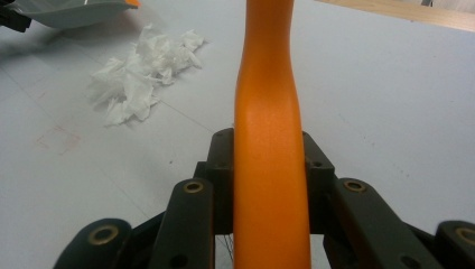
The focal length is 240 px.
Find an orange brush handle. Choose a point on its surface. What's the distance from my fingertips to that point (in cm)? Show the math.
Where the fingertips would meet: at (256, 148), depth ≈ 11.2 cm
Orange brush handle: at (271, 206), depth ≈ 7.2 cm
Ahead = object depth - fingertip depth = 7.2 - 11.2 = -4.0 cm
Right of the fingertips ≈ 0.1 cm
Down from the fingertips ≈ 1.5 cm
Straight-line distance = √(ahead² + right² + down²) = √((-4.0)² + 0.1² + 1.5²) = 4.3 cm
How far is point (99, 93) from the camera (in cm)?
27.2
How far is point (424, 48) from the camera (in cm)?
28.6
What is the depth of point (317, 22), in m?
0.349
